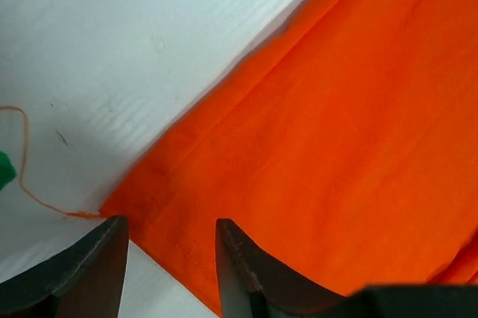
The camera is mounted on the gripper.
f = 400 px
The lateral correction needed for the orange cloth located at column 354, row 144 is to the right.
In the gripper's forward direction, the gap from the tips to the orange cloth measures 7 cm.
